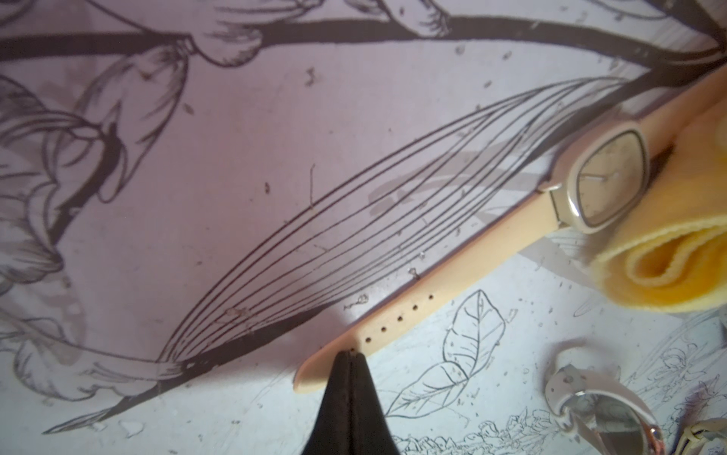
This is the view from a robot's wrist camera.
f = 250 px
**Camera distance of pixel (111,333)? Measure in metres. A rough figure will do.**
Maybe 0.08 metres.

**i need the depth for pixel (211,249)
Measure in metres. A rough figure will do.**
I'd say 0.08 metres.

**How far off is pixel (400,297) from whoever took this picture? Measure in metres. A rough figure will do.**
Maybe 0.09 metres.

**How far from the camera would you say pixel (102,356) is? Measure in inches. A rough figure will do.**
It's 3 inches away.

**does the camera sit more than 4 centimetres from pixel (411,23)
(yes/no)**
yes

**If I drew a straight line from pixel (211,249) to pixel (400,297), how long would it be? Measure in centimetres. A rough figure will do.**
It's about 6 centimetres.

